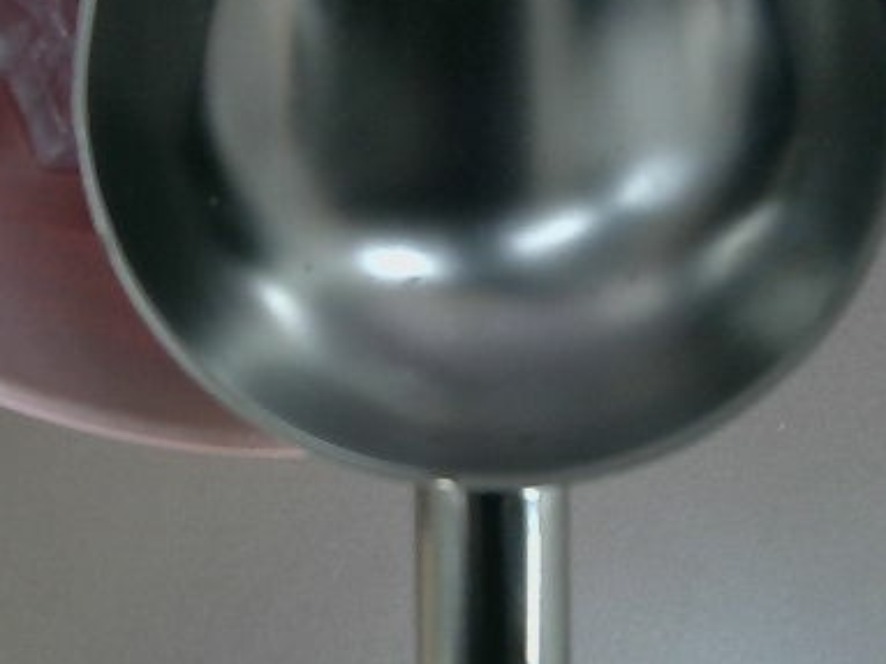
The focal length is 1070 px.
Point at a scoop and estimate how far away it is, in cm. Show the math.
Pixel: (489, 172)
Edge pixels: (99, 228), (883, 222)
Size in the image = √((883 − 99)² + (228 − 222)²) = 784 px
Real size ≈ 9.4 cm
Depth = focal length × real size ÷ size in the image = 1070 × 9.4 ÷ 784 = 12.8 cm
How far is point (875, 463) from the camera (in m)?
0.284
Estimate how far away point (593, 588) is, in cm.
28.4
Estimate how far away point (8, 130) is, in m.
0.173
